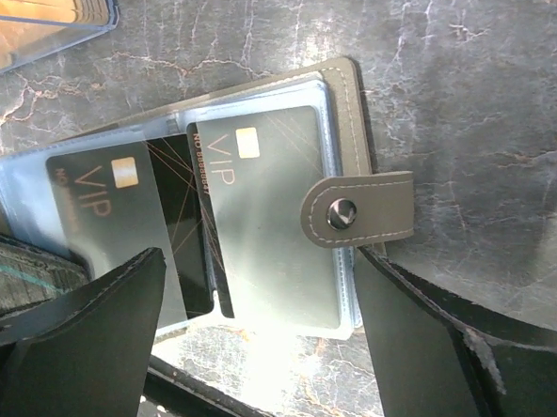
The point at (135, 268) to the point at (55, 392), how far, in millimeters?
Roughly 50 mm

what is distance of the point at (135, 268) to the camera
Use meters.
Roughly 0.118 m

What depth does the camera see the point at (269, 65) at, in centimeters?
Roughly 15.1 cm

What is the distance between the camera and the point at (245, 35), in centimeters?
Roughly 15.1 cm

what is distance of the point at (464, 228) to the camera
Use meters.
Roughly 0.138 m

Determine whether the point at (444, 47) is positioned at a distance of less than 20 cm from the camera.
Yes

